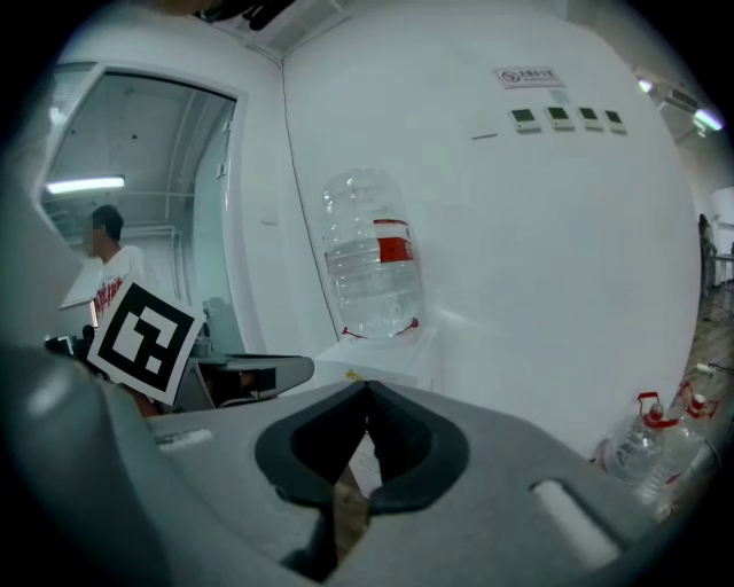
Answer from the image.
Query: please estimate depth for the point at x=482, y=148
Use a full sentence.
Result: The point at x=482, y=148 has a depth from the camera of 15.6 inches.
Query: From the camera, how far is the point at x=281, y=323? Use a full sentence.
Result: The point at x=281, y=323 has a depth from the camera of 34.4 inches.
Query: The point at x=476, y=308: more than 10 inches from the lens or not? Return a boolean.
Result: true
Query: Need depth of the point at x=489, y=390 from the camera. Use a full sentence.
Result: The point at x=489, y=390 lies at roughly 19.8 inches from the camera.
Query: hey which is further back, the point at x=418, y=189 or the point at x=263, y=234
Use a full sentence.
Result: In terms of distance to the camera, between the point at x=418, y=189 and the point at x=263, y=234 the larger belongs to the point at x=263, y=234.
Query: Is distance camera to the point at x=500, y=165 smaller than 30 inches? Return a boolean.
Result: true
